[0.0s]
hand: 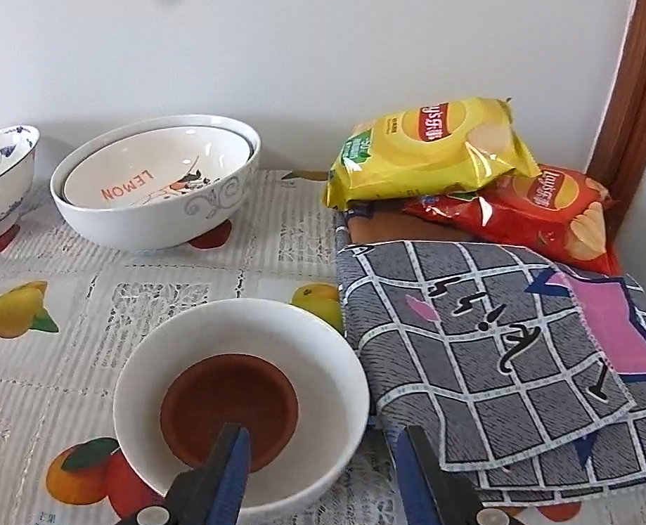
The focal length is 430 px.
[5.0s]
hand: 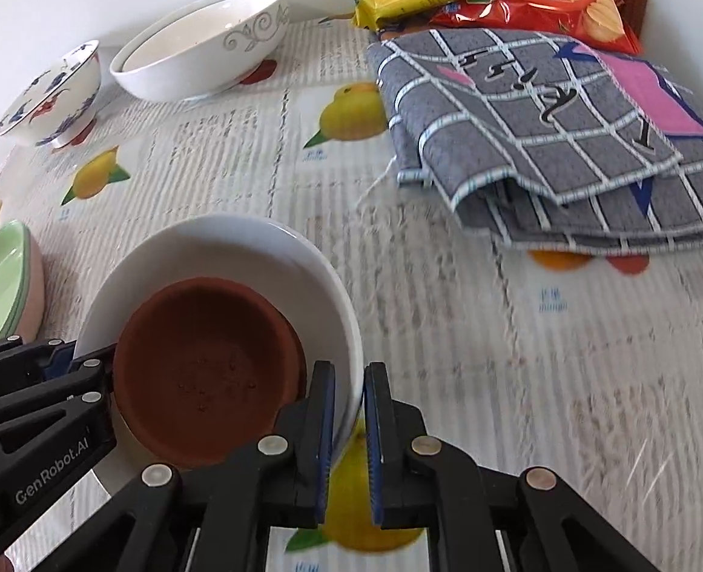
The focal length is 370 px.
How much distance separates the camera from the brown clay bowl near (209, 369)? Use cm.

13.7 centimeters

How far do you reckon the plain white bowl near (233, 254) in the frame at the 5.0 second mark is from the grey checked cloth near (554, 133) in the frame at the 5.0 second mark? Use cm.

18.8 centimeters

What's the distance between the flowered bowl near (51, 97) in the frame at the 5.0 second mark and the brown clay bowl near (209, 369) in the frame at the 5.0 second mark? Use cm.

38.1 centimeters

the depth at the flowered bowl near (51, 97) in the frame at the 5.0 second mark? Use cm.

26.6 centimeters

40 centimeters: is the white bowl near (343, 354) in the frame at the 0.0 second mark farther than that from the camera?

No

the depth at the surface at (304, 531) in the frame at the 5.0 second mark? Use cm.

13.5 centimeters

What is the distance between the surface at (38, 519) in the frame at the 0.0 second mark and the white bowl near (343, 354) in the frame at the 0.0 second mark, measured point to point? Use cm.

20.4 centimeters

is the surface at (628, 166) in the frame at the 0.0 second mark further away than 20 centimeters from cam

Yes

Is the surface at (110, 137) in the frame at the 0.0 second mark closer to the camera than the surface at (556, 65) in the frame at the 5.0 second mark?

No

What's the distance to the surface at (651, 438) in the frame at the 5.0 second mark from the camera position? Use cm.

12.4 centimeters

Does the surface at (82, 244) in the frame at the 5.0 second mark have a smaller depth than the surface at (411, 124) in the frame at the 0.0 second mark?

Yes

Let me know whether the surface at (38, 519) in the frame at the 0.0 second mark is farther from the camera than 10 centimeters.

Yes

